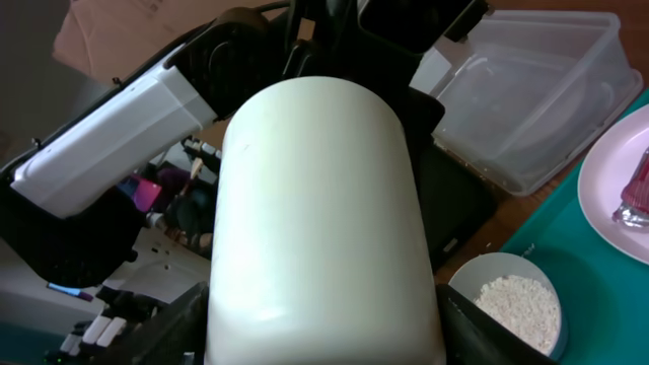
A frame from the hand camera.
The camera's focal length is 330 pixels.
**How far into the scene is the red wrapper seen at x=640, y=198, counting from the camera?**
29.5 centimeters

**Could you estimate how far pixel x=294, y=246 is from the camera?**
7.4 centimeters

**Which is closer: pixel x=447, y=74, pixel x=502, y=219?**
pixel x=502, y=219

**How far away does pixel x=586, y=218 sit from the point where this was shot?**
34.3 centimeters

**Tell me the distance from the camera to pixel x=296, y=343.**
6.5 centimeters

**What's the distance to pixel x=152, y=116 from the camera position?**
24.8 centimeters

**Estimate depth: pixel x=621, y=289.**
29.5 centimeters

